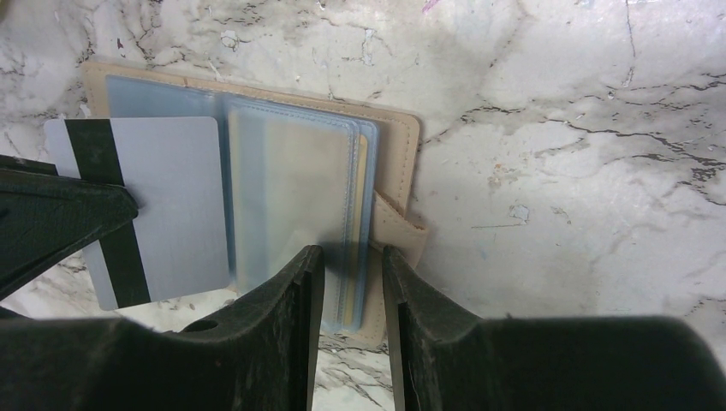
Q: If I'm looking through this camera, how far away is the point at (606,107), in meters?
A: 0.111 meters
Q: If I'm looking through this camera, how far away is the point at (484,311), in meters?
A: 0.147 meters
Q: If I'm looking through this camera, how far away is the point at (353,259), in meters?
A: 0.151 meters
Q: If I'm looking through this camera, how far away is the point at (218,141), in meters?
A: 0.150 meters
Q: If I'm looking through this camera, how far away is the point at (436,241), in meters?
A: 0.146 meters
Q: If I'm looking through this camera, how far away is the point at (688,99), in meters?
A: 0.104 meters
